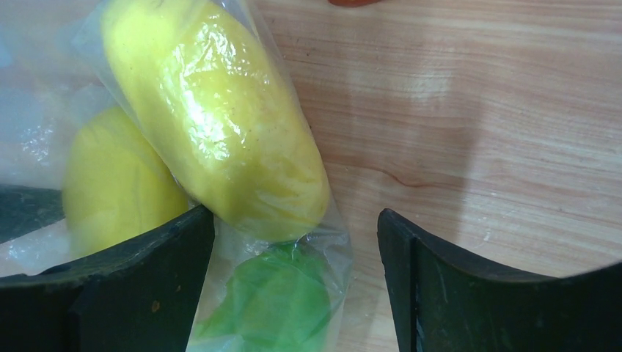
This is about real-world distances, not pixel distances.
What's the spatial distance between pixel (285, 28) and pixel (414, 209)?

About 0.108 m

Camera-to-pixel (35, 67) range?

About 0.197 m

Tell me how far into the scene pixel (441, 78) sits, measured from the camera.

About 0.140 m

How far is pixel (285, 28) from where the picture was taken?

About 0.153 m

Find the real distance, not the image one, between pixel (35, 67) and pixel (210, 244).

About 0.170 m

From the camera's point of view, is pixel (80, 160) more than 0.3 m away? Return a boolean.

False

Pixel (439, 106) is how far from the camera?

About 0.142 m

